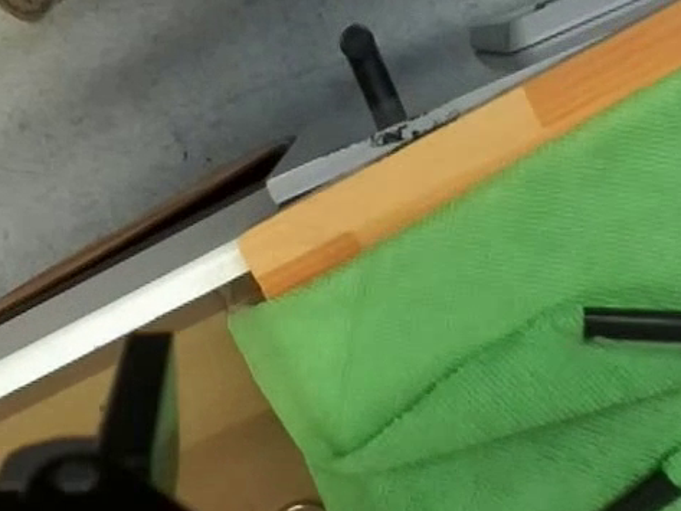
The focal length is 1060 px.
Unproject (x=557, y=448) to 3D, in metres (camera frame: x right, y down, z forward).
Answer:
(0.070, 0.063, 0.347)

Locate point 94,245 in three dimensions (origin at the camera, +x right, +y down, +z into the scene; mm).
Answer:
(-210, -9, 892)

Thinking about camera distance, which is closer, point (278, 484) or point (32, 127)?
point (278, 484)

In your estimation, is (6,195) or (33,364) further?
(6,195)

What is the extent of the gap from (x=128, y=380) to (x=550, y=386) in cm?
22.8

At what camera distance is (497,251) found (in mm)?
348

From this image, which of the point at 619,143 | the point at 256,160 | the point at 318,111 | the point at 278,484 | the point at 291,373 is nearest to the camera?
the point at 619,143

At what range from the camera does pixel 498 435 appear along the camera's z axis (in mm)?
346

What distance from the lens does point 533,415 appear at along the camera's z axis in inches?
13.48

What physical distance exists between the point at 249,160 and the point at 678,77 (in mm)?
503

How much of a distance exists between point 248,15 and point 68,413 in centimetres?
52.2

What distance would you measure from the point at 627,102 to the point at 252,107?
0.614 m

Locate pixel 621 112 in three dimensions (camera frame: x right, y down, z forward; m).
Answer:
(0.089, -0.045, 0.338)

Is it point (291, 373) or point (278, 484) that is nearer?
point (291, 373)

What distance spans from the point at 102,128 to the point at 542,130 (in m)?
0.658

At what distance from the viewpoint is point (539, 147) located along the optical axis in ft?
1.141

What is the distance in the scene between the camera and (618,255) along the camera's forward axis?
0.338m

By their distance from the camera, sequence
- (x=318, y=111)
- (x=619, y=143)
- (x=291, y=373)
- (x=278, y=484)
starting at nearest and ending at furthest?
(x=619, y=143)
(x=291, y=373)
(x=278, y=484)
(x=318, y=111)

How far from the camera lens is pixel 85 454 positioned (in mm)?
116

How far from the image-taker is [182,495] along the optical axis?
0.480 m

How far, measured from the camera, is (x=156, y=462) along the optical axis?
4.86 inches

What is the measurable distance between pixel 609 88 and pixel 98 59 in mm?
666

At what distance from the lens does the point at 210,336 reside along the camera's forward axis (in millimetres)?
457
